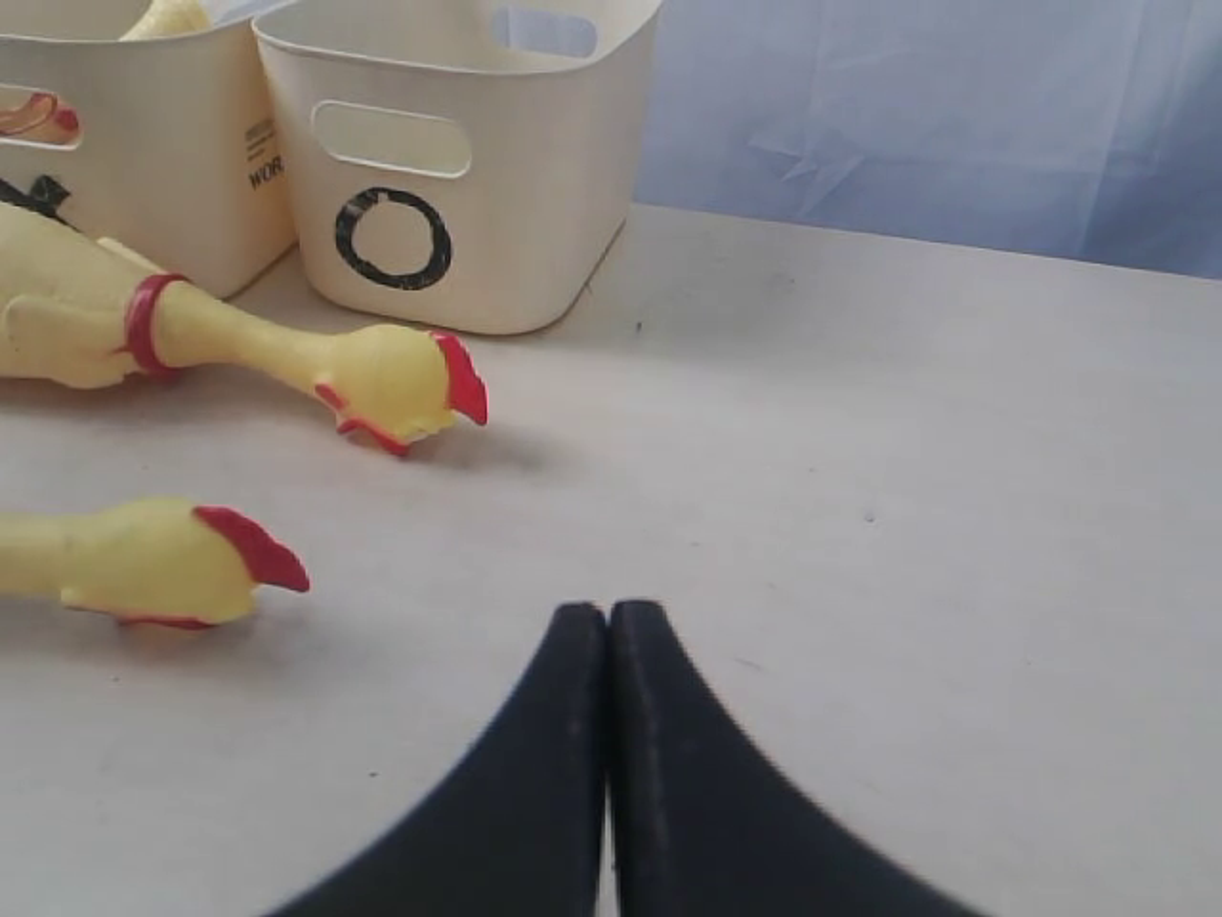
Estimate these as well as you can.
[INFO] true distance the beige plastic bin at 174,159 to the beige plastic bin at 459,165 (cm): 13.8
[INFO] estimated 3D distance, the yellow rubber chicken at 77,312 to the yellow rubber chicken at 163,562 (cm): 17.3
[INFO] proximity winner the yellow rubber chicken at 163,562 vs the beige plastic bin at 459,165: yellow rubber chicken
